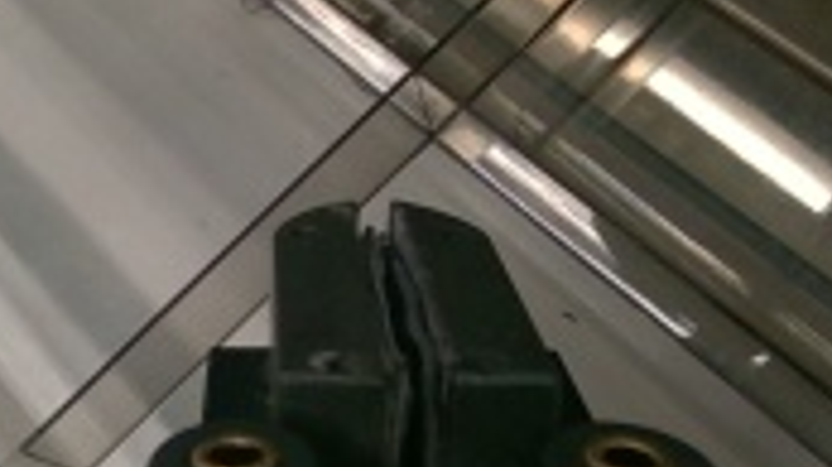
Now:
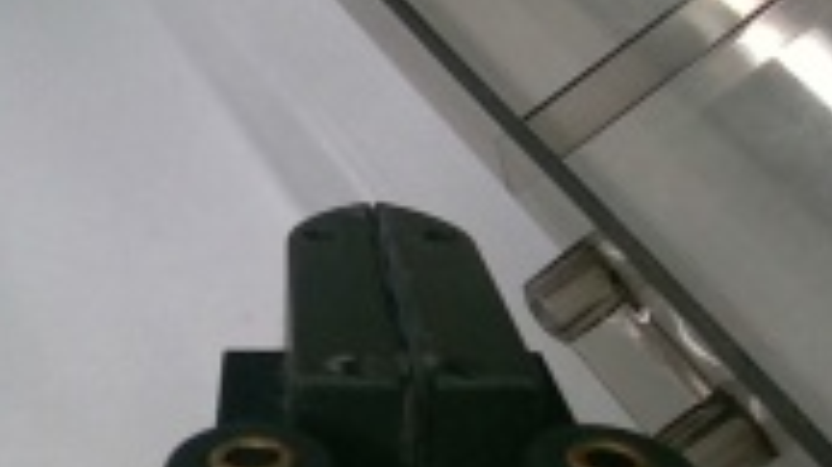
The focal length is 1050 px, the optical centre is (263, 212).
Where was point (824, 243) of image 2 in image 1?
[150, 172]
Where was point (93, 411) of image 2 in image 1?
out of view
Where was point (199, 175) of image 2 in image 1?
out of view
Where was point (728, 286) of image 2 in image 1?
[66, 223]
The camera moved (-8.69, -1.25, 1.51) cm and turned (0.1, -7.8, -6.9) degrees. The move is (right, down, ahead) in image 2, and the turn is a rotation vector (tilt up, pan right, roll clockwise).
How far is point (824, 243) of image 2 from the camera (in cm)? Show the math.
Match in image 1: (150, 172)
Lens distortion: small
With the camera's turn undone = (150, 172) rotated by (-0.1, 7.8, 6.9) degrees = (299, 169)
Shift in x = 299 - 824 = -525 px
Pixels from centre = 299 - 263 = 36 px
Depth = (focal length * move right - pixels from centre * move ahead) / shift = (1050 * (-8.69) - 36 * 1.51) / (-525) = (-9124.5 - 54.36) / (-525) = -9178.86 / (-525) = 17.5 cm
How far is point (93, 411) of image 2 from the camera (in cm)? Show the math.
Match in image 1: out of view, so can't triangulate
Depth ~ 19.4 cm
